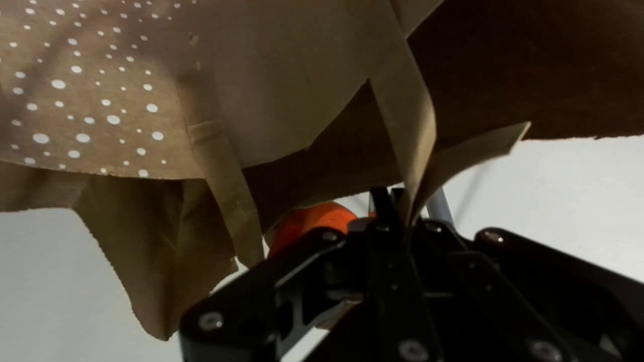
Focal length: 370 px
1. Do you think the surface at (489, 289) or the surface at (468, 182) is closer to the camera? Tell me briefly.
It's the surface at (489, 289).
2. How far from the camera would you say the surface at (589, 227) is? Tell me briefly.
About 0.607 m from the camera.
3. Could you estimate how far the surface at (608, 192) is from the camera? Tell me briefly.
0.642 m.
4. depth check: the surface at (567, 212) vs the surface at (573, 270), which is farther
Tell me briefly.
The surface at (567, 212), it's more distant.
5. Camera distance of the surface at (561, 223)? Tell me briefly.
The depth is 0.614 m.
6. how far the surface at (489, 289) from the surface at (561, 223)
Tell me briefly.
Somewhere around 0.635 m.
